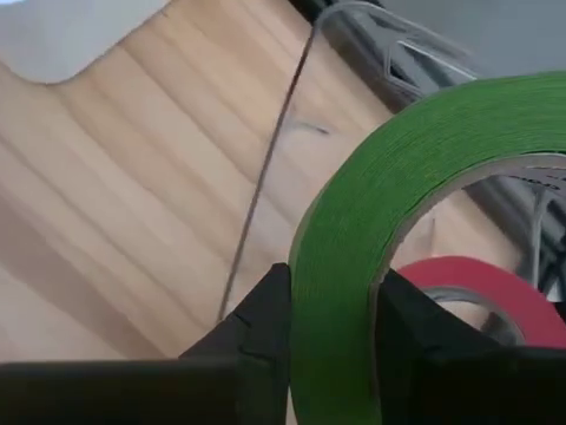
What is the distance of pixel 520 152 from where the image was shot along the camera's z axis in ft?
0.283

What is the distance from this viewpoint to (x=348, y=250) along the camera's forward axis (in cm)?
8.7

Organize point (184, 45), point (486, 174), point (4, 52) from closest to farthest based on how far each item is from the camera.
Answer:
1. point (486, 174)
2. point (4, 52)
3. point (184, 45)

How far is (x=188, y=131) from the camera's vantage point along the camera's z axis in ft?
0.851

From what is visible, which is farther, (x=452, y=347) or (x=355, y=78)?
(x=355, y=78)

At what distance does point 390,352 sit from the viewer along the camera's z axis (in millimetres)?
75

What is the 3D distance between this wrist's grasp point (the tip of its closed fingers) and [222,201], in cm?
15.8

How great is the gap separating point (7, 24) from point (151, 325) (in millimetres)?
205

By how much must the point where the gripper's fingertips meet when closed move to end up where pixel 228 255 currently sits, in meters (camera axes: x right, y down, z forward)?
(-0.048, 0.008, 0.140)

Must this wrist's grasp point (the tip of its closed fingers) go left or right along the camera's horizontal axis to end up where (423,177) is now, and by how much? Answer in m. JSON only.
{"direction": "right", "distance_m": 0.020}

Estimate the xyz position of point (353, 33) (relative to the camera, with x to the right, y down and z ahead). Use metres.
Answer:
(0.056, -0.143, 0.304)

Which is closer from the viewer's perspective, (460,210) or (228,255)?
(228,255)

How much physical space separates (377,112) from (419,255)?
0.118 metres

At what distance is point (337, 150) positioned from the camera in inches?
11.40

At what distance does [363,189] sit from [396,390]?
0.138 ft

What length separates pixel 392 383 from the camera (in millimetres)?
74

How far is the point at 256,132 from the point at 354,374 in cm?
21.3

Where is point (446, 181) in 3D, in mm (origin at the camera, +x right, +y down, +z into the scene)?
(37, -7, 87)

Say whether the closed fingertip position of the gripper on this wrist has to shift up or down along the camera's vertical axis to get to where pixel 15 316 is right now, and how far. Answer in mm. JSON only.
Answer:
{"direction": "down", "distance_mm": 37}

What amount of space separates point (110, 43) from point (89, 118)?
5.4cm

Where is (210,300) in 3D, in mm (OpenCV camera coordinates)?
(-45, 55, 239)

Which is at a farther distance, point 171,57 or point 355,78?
point 355,78

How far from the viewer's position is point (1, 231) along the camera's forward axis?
8.45 inches

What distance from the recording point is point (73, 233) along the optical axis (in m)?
0.225

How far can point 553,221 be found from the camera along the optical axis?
311 mm

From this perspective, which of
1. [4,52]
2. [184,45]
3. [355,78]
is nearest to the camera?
[4,52]

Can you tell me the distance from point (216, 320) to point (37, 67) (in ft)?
0.625
